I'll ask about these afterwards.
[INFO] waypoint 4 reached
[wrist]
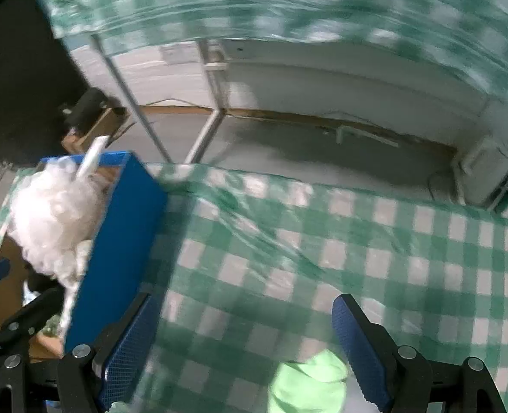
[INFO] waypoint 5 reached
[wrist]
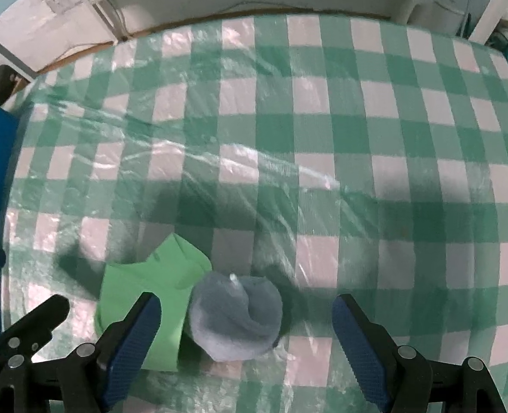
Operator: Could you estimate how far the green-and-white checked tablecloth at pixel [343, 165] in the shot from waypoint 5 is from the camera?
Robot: 0.186 m
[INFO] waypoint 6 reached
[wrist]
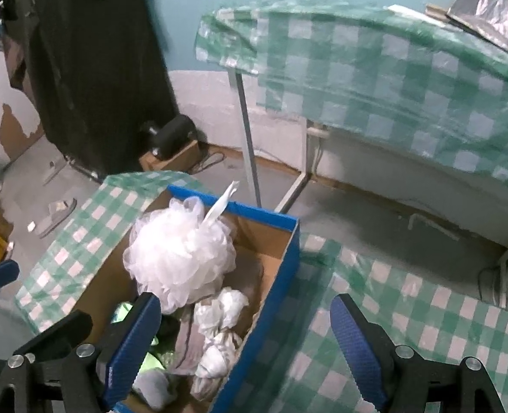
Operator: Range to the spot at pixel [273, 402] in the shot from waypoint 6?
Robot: 0.261 m
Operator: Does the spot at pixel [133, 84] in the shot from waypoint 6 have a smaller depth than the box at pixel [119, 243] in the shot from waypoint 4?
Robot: no
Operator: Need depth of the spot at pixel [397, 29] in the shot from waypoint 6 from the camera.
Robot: 0.247 m
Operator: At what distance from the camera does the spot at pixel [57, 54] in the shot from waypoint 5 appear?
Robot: 0.724 m
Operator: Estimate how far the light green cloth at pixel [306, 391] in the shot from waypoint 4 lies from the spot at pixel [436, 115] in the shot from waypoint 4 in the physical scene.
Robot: 0.832 m
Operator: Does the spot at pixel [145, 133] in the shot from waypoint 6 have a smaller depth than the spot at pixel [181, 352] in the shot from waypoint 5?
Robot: no
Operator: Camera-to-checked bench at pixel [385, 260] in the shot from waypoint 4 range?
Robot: 0.300 m
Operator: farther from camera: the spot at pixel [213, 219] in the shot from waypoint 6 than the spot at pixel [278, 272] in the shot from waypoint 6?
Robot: yes
